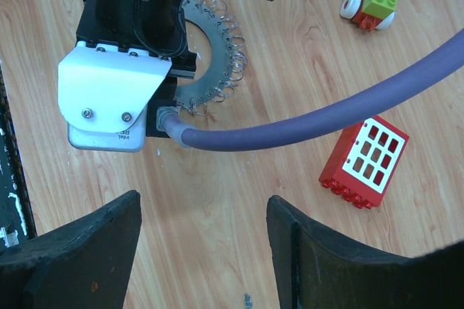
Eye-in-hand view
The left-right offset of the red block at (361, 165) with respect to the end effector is 16.8 centimetres to the right.
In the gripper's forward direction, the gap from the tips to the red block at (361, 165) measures 12.8 centimetres.
